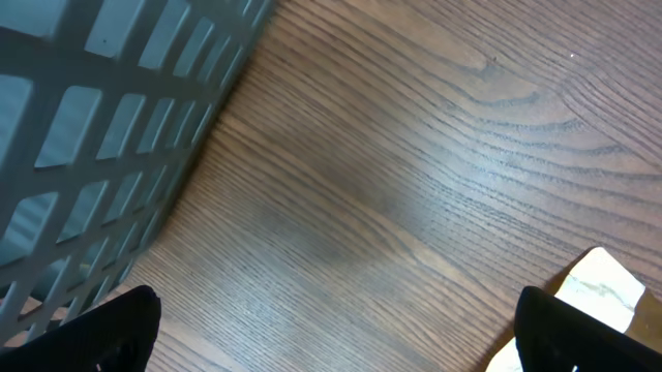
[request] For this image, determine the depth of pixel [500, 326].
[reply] approx. 0.235 metres
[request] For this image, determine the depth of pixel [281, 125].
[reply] approx. 0.234 metres
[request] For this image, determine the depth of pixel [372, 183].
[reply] approx. 0.232 metres
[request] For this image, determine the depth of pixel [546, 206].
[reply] approx. 0.221 metres
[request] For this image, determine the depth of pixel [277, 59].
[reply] approx. 0.228 metres
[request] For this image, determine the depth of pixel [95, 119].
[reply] approx. 0.104 metres
